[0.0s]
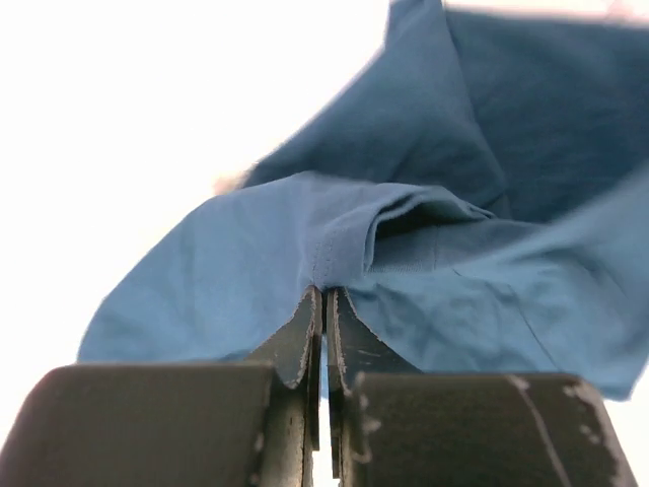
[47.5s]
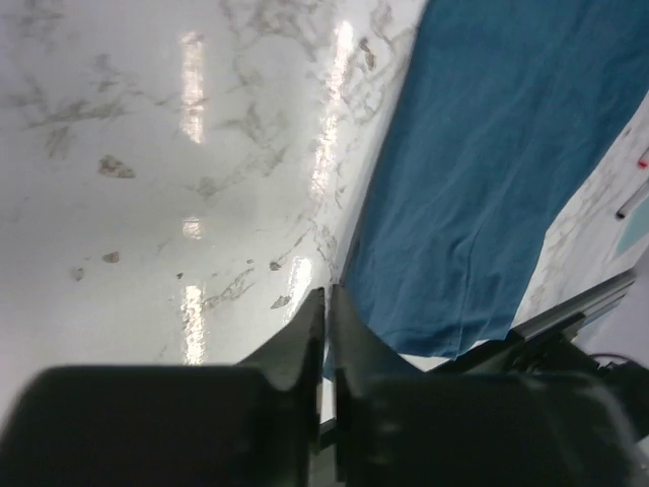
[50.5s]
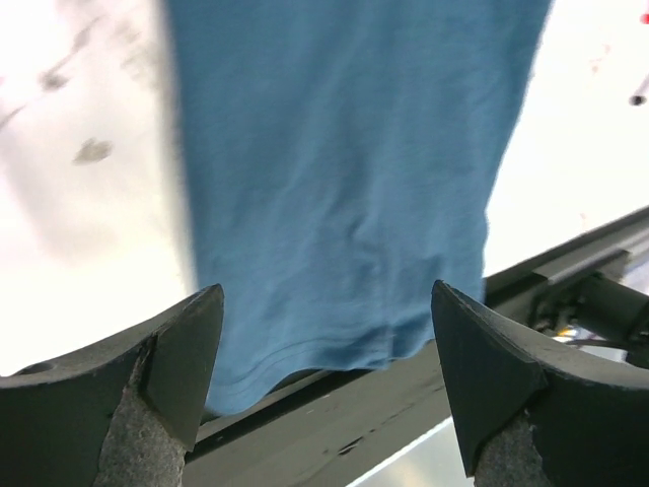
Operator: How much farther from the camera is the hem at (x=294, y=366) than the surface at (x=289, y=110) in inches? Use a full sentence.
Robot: Relative to the surface at (x=289, y=110), the hem at (x=294, y=366) is further back by 1.9in.
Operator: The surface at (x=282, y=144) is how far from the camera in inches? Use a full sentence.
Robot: The camera sees the surface at (x=282, y=144) at a depth of 6.8in.
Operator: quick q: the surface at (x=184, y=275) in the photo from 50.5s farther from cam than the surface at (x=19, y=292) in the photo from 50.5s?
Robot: yes
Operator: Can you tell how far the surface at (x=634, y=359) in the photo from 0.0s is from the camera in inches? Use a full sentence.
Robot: The distance from the camera to the surface at (x=634, y=359) in the photo from 0.0s is 10.4in.
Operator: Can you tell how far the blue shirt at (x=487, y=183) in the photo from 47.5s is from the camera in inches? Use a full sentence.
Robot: Measured from the camera, the blue shirt at (x=487, y=183) in the photo from 47.5s is 9.3in away.
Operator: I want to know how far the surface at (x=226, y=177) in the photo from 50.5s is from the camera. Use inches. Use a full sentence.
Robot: The range from the camera to the surface at (x=226, y=177) in the photo from 50.5s is 6.4in.
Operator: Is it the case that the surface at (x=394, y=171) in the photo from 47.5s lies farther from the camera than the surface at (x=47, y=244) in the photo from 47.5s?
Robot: yes
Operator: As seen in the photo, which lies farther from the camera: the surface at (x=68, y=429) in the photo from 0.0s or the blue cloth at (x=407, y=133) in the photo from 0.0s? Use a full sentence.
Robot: Between the surface at (x=68, y=429) in the photo from 0.0s and the blue cloth at (x=407, y=133) in the photo from 0.0s, the more distant from the lens is the blue cloth at (x=407, y=133) in the photo from 0.0s.
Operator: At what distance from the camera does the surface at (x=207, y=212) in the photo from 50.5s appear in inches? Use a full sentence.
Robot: The surface at (x=207, y=212) in the photo from 50.5s has a depth from the camera of 6.6in.
